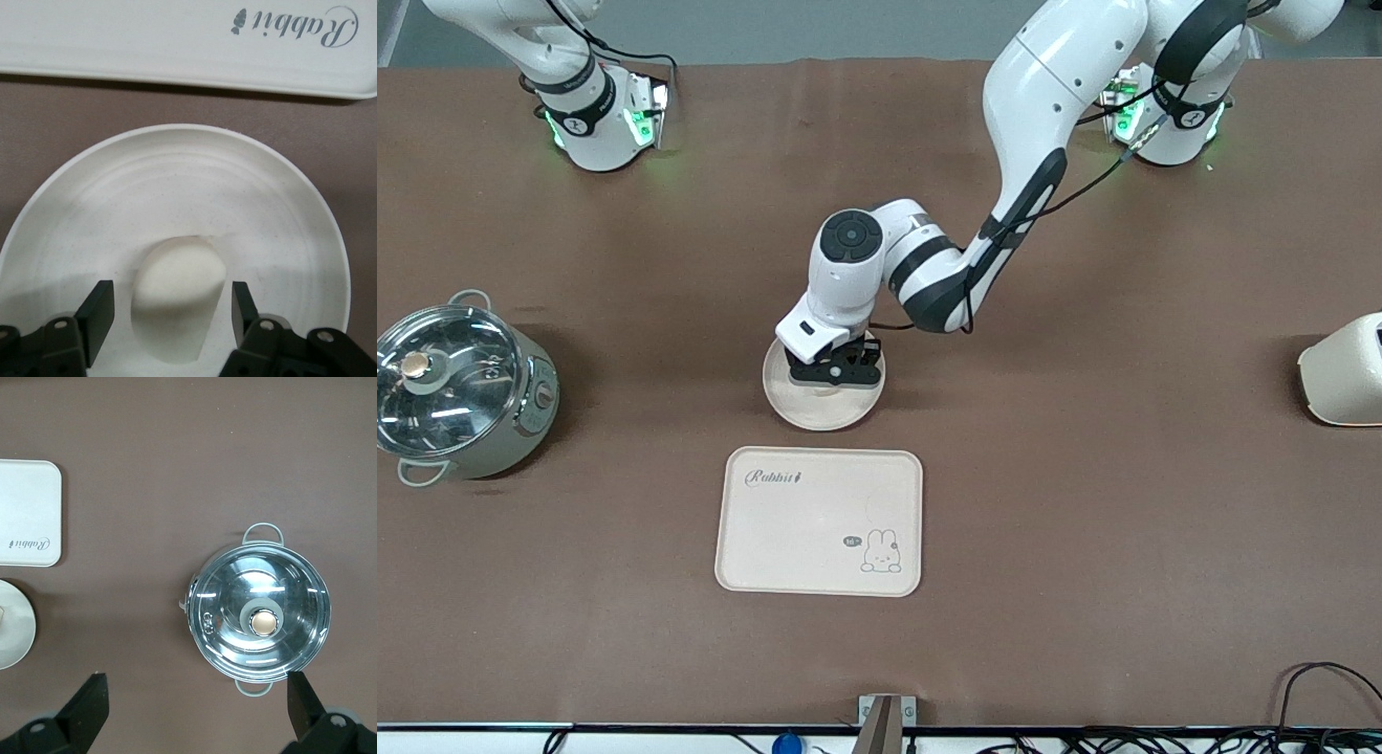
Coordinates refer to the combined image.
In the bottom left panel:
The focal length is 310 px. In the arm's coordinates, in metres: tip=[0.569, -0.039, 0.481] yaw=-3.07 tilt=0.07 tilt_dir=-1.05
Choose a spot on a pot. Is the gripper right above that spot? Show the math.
Pot: pixel (262, 617)
Where the gripper would land: (216, 584)
Error right in the picture ≈ 0.074 m
Error up in the picture ≈ -0.036 m
Picture right, in the arm's axes = (cos(yaw), sin(yaw)) = (cos(-3.07), sin(-3.07)) = (-0.997, -0.072)
Picture up, in the arm's axes = (-sin(yaw), cos(yaw)) = (0.072, -0.997)
Move = error right × picture right + error up × picture up = 0.074 × (-0.997, -0.072) + (-0.036) × (0.072, -0.997) = (-0.076, 0.031) m
Goal = tip + move = (0.569, -0.039) + (-0.076, 0.031) = (0.493, -0.008) m
Length of the move = √((-0.076)² + 0.031²) = 0.082 m
Lined up (within 0.02 m)? 0.082 ≥ 0.02, so no
